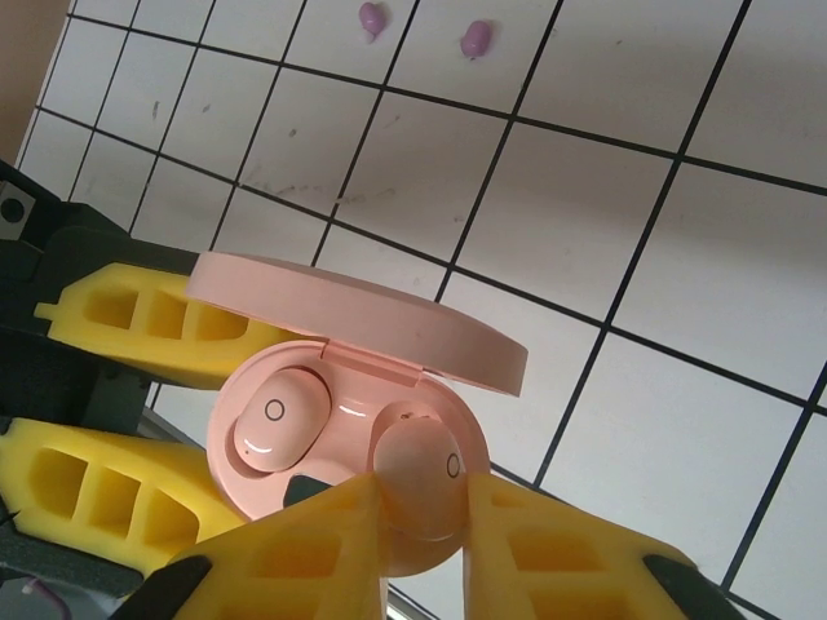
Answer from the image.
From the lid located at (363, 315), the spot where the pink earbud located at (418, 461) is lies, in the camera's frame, 0 inches right, 1 inch down and 1 inch forward.
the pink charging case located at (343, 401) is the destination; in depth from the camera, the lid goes farther
